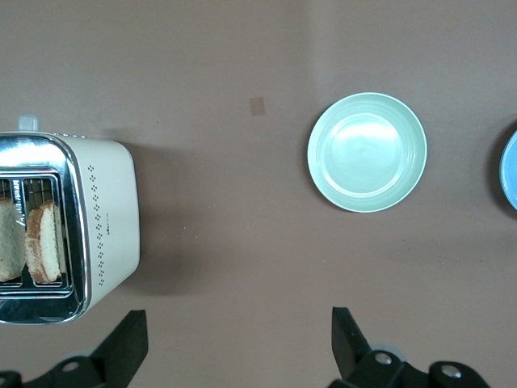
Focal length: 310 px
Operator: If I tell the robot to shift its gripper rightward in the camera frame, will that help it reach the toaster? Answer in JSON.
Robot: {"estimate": "no"}
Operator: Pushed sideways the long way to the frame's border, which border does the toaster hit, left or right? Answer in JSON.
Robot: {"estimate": "right"}
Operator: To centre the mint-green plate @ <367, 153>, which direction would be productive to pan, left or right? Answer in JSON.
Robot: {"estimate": "right"}
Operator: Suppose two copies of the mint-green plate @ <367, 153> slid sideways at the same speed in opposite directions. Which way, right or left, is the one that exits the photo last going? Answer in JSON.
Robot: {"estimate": "left"}
